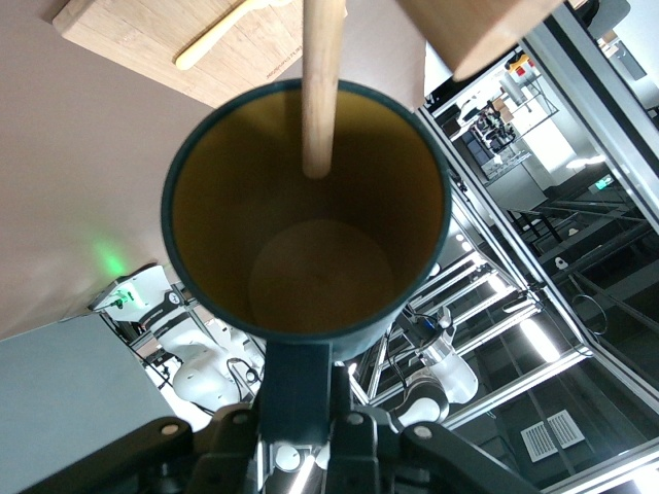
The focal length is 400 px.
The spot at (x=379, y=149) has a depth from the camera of 138 millimeters.
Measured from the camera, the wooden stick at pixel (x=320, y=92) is 108 millimeters away.
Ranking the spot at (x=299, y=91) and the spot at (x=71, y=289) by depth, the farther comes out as the spot at (x=71, y=289).
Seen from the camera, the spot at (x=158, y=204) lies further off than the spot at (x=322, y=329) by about 617 millimeters.
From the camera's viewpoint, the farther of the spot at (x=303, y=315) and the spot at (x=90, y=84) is the spot at (x=90, y=84).
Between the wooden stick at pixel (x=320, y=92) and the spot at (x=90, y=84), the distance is 422 millimeters.
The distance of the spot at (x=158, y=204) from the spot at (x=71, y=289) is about 327 millimeters.
